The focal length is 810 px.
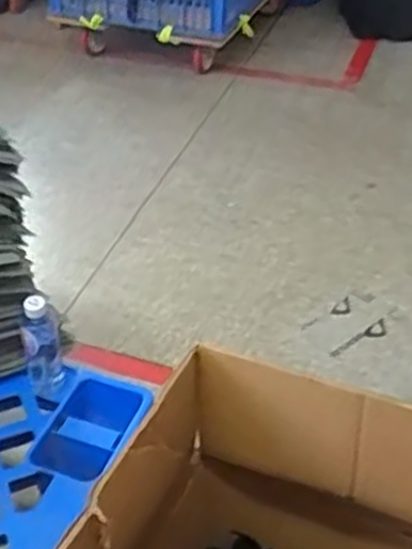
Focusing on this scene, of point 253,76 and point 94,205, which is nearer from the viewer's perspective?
point 94,205

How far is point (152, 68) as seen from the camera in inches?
95.63

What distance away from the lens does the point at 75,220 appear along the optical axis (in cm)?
190.3

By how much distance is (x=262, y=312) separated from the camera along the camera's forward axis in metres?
1.618

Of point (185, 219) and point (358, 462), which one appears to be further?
point (185, 219)

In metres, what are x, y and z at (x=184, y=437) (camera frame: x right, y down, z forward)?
(-0.025, 0.187, 0.923)

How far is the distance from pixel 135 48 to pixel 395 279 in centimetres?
116.1

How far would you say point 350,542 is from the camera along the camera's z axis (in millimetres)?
957

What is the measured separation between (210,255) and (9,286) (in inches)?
25.43

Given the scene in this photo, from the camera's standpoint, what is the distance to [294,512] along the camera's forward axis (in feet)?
3.198

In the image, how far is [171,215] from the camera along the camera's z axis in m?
1.867

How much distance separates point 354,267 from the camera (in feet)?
5.608

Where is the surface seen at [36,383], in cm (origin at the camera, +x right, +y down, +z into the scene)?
(-26.8, 17.3, 126.4)

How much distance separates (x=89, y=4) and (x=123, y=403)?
1424 millimetres

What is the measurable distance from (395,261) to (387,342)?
0.243 meters

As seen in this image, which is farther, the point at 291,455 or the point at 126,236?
the point at 126,236

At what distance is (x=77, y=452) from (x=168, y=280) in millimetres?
553

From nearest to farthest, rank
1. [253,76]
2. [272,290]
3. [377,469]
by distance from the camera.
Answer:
[377,469] → [272,290] → [253,76]

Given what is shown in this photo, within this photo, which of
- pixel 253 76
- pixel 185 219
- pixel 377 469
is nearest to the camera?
pixel 377 469

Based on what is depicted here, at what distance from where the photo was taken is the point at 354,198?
1965 mm

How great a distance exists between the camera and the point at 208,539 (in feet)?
3.365

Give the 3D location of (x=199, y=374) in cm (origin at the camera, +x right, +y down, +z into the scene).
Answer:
(-0.8, 10.8, 87.0)

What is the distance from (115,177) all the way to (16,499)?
3.312ft
